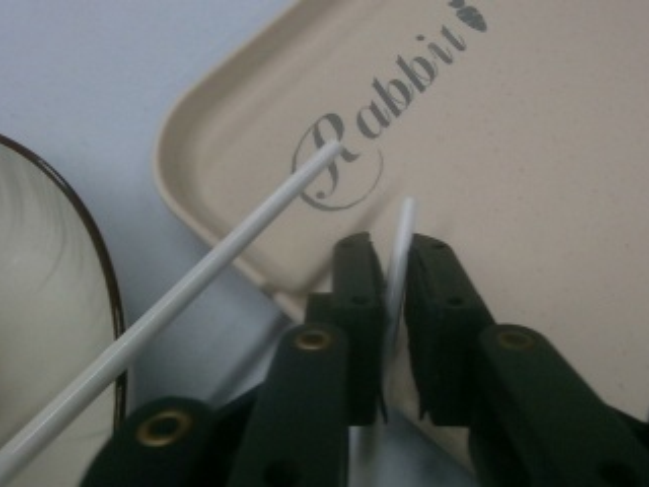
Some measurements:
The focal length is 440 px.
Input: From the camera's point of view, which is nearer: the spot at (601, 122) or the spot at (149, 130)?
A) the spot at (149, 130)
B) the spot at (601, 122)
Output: B) the spot at (601, 122)
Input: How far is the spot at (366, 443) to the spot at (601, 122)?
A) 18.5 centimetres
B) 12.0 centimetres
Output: B) 12.0 centimetres
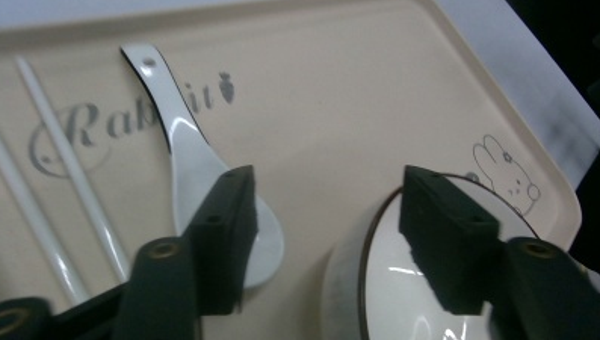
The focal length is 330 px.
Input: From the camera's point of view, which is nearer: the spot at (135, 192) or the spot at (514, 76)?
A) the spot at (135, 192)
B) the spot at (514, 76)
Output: A) the spot at (135, 192)
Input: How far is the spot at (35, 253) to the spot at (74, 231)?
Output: 1.4 centimetres
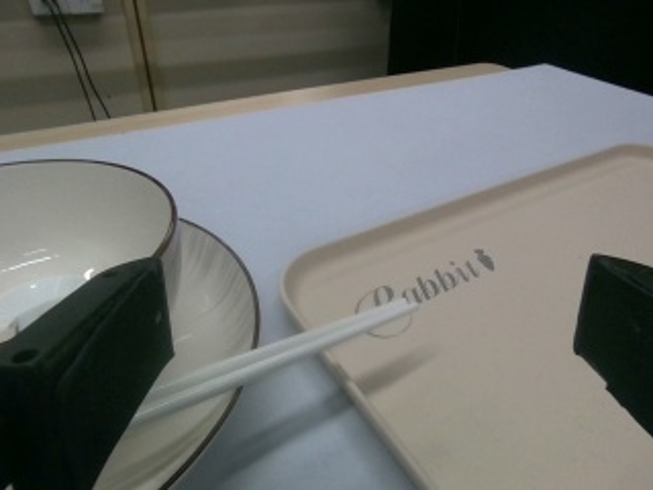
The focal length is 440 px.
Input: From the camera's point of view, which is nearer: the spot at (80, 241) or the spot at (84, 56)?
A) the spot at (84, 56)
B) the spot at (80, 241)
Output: B) the spot at (80, 241)
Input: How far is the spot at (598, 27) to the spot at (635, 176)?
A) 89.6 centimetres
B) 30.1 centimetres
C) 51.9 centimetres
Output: A) 89.6 centimetres
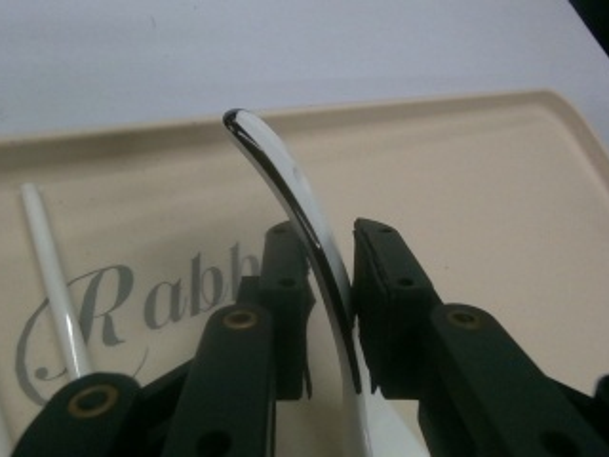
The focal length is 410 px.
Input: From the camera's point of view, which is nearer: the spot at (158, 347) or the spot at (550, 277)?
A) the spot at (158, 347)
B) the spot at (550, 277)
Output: A) the spot at (158, 347)
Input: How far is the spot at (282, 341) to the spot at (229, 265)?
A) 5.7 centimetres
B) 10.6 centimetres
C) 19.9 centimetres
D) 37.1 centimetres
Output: A) 5.7 centimetres
